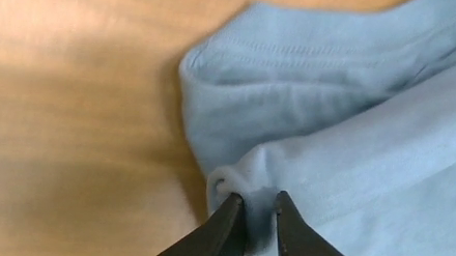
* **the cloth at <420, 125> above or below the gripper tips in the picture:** above
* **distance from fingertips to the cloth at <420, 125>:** 9.0 cm
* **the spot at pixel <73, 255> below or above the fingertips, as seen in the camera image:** below
